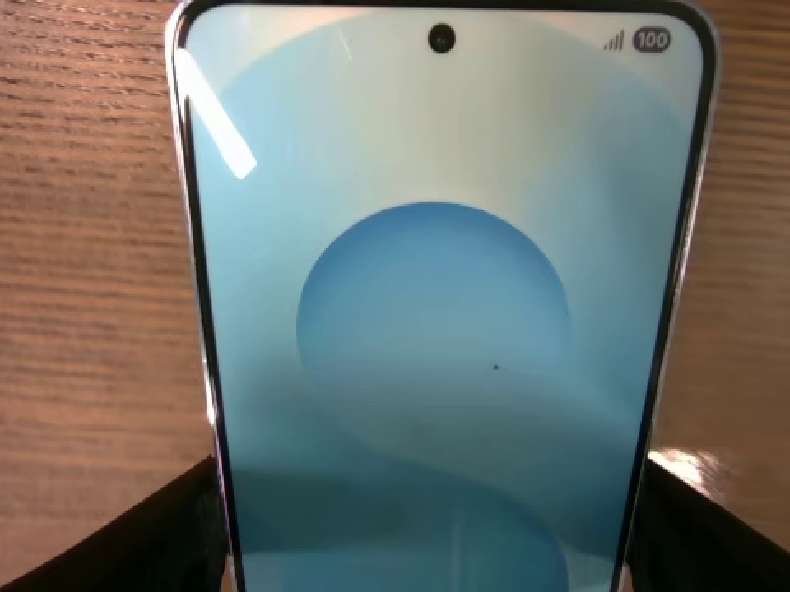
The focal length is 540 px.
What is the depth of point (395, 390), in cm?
8.5
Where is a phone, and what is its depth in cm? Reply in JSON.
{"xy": [443, 148], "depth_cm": 7.4}
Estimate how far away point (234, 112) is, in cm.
7.2
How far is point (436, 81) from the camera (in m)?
0.071
